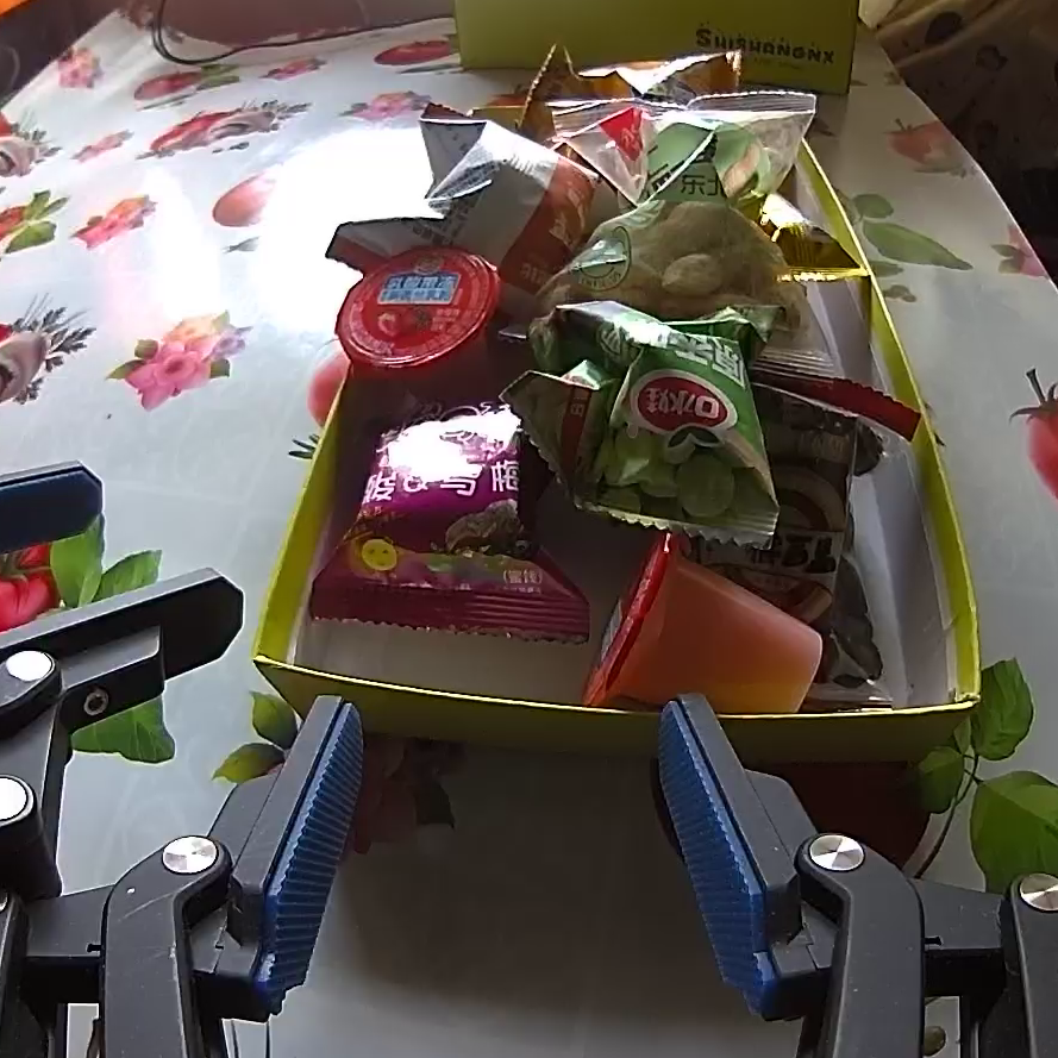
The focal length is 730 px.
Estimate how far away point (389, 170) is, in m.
0.347
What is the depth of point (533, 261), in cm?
20.5
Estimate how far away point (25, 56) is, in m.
0.598
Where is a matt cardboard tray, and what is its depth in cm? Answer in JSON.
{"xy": [919, 595], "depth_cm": 16.0}
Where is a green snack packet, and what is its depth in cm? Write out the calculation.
Position in the image: (640, 413)
Endpoints: (519, 416), (761, 425)
Size in the image = √((761 − 519)² + (425 − 416)²) = 242 px
Physical size ≈ 4.8 cm
Distance = focal length × physical size / size in the image = 730 × 4.8 / 242 = 14.5 cm
